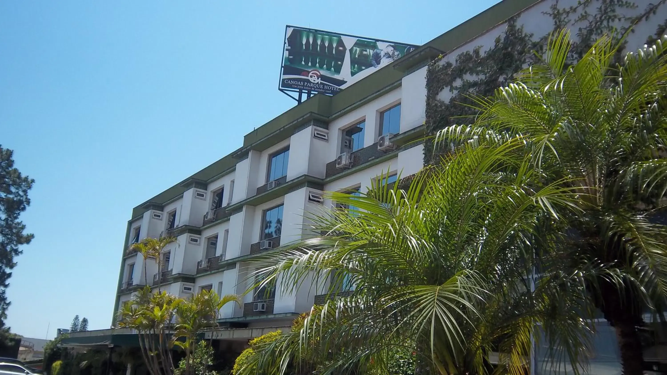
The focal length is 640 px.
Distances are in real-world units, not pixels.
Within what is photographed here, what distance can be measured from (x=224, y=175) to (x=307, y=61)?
24.6 feet

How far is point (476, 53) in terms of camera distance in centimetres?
1425

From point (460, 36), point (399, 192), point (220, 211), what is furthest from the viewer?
point (220, 211)

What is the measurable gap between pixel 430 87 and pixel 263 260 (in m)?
8.80

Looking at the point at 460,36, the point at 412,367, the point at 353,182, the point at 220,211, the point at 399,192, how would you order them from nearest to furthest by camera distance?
1. the point at 399,192
2. the point at 412,367
3. the point at 460,36
4. the point at 353,182
5. the point at 220,211

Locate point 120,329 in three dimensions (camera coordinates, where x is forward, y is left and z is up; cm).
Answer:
(3161, 1044, -694)

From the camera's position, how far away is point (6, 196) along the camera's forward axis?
52.0 m

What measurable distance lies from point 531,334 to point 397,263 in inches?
117

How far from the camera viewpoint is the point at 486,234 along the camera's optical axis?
6.91m

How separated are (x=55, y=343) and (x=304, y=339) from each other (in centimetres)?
4627

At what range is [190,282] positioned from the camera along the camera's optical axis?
33875mm

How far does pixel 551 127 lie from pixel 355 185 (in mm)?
16536

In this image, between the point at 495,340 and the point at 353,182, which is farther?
the point at 353,182

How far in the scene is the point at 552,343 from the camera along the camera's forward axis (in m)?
6.65

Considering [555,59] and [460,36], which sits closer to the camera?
[555,59]

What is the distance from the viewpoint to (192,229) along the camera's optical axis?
34.8m

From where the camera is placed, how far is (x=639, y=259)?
242 inches

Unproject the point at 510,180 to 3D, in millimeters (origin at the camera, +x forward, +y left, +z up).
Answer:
(7254, -1995, 81)

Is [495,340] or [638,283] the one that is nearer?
[638,283]

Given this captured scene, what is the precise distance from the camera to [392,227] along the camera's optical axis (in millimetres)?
6844

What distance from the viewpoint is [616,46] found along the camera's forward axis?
724 centimetres

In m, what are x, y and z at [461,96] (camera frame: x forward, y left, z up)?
(14.33, -2.83, 2.02)

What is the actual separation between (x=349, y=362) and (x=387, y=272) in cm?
118
